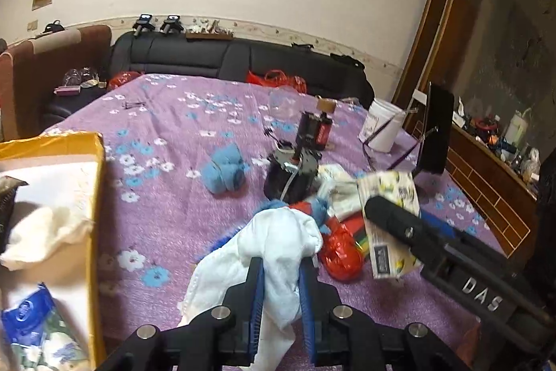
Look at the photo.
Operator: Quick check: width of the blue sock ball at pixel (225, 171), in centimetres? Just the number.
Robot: 5.4
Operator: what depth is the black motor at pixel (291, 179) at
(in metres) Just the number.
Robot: 0.267
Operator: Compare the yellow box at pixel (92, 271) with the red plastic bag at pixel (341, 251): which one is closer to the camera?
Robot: yellow box
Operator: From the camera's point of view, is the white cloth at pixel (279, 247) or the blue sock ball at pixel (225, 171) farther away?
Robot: blue sock ball
